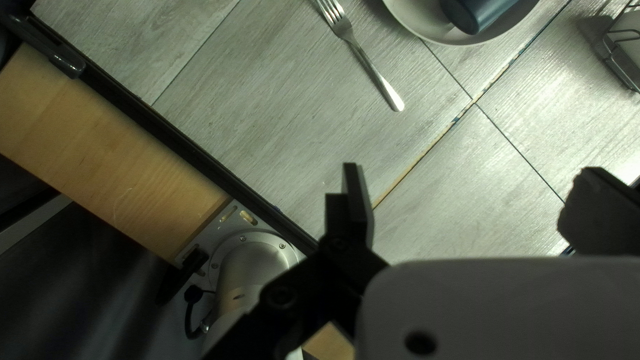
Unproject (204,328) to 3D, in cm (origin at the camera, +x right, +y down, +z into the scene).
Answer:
(-16.6, 21.7, 52.6)

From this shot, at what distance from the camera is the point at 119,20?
408 millimetres

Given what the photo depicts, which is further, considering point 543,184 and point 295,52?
point 543,184

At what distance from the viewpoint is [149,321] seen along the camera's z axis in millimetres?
730

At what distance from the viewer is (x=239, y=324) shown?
92mm

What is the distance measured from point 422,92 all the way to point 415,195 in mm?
146

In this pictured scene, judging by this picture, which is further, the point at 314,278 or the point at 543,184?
the point at 543,184

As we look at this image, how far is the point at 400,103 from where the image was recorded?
0.48 metres

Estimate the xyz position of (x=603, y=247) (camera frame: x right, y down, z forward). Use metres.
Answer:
(0.101, 0.024, 0.127)

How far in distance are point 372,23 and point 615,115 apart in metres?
0.40

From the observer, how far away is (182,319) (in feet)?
2.68

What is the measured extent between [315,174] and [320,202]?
0.136 feet

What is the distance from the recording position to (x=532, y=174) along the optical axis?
21.37 inches

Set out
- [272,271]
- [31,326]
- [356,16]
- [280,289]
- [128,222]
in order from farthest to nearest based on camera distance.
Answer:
1. [31,326]
2. [128,222]
3. [356,16]
4. [272,271]
5. [280,289]

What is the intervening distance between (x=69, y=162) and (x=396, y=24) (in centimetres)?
44.3

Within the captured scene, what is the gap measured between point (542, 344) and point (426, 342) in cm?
2.0

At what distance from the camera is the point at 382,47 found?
45.9 cm

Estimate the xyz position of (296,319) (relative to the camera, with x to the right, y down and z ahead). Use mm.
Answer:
(-5, 36, 93)

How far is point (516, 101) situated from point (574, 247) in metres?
0.43

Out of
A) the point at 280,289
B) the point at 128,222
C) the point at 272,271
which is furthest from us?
the point at 128,222

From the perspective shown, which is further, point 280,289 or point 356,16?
point 356,16

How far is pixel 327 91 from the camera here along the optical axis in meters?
0.46

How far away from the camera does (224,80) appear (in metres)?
0.44
